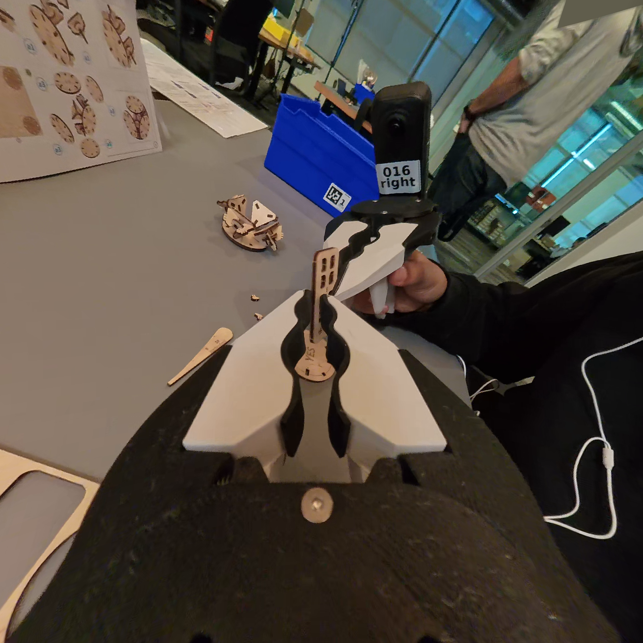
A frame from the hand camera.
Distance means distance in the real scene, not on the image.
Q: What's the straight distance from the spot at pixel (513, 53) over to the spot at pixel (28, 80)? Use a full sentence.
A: The real-world distance between the spot at pixel (513, 53) and the spot at pixel (28, 80) is approximately 647.0 cm.
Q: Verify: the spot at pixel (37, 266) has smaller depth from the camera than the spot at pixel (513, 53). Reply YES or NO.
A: YES
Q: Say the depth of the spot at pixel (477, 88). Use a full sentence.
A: The spot at pixel (477, 88) lies at roughly 491.5 cm from the camera.
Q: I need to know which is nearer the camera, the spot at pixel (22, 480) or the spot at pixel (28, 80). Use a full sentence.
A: Comparing how far the spot at pixel (22, 480) and the spot at pixel (28, 80) are from the camera, the nearer is the spot at pixel (22, 480).
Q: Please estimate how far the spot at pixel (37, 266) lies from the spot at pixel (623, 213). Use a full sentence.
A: The Euclidean distance from the spot at pixel (37, 266) to the spot at pixel (623, 213) measures 351.9 cm.
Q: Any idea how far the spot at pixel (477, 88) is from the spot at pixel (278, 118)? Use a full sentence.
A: The distance separating the spot at pixel (477, 88) and the spot at pixel (278, 118) is roughly 665.5 cm.
